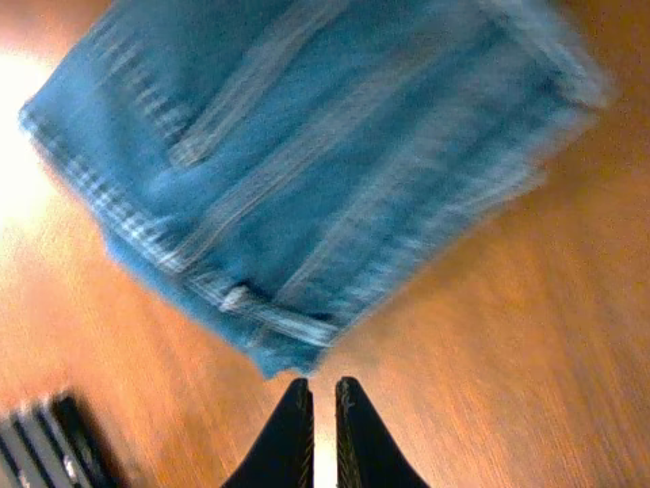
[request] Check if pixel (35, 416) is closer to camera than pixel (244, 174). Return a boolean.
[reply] False
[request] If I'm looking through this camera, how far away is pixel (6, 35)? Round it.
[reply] About 0.27m.
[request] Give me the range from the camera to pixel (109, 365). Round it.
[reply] About 0.31m.
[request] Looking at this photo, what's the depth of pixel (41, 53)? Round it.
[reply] About 0.27m.
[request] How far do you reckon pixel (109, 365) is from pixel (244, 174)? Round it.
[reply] About 0.19m.
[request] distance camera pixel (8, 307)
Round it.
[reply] About 0.31m.
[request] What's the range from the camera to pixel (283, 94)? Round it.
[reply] About 0.20m.
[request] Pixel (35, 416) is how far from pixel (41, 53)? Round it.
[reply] About 0.24m.
